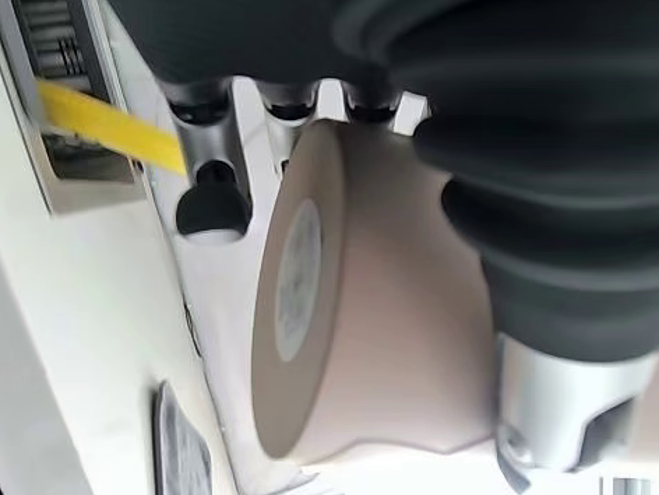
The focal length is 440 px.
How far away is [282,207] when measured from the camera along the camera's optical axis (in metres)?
0.14

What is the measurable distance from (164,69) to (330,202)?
0.04 metres

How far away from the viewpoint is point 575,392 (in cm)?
6.8

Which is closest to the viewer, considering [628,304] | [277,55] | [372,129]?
[628,304]

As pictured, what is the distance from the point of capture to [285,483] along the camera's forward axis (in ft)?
2.99

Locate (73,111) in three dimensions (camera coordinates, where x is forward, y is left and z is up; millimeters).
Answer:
(383, 206, 109)

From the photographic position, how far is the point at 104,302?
0.37 m

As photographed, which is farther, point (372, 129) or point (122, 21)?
point (372, 129)

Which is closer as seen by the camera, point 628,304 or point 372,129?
point 628,304

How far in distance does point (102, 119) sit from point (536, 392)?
1.339ft

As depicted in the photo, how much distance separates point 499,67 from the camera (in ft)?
0.17

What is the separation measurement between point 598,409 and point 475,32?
2.46 inches

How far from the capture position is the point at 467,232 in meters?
0.07

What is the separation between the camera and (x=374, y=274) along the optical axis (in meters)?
0.09

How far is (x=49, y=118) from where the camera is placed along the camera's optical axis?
0.38m

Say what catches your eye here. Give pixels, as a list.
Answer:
- cup [384,330]

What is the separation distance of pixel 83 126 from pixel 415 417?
392mm

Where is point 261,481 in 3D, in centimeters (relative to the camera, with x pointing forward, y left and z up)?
(89.8, 14.3, -49.4)
